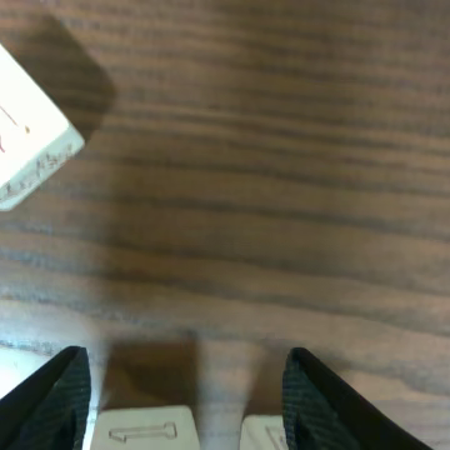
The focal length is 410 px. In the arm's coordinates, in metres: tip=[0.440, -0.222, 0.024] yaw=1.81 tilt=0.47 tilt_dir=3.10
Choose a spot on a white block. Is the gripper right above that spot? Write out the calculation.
White block: at (148, 429)
Spot straight below the gripper: (166, 332)
Offset right in the image ≈ -0.006 m
Offset up in the image ≈ -0.024 m
Image right, in the arm's axes = (cos(yaw), sin(yaw)) = (cos(1.81), sin(1.81)) = (-0.237, 0.972)
Image up, in the arm's axes = (-sin(yaw), cos(yaw)) = (-0.972, -0.237)
Move = offset right × image right + offset up × image up = -0.006 × (-0.237, 0.972) + (-0.024) × (-0.972, -0.237) = (0.025, 0.000) m
Goal = tip + move = (0.440, -0.222) + (0.025, 0.000) = (0.465, -0.222) m
Length of the move = √(0.025² + 0.000²) = 0.025 m
Lined up (within 0.02 m)? 0.025 ≥ 0.02, so no
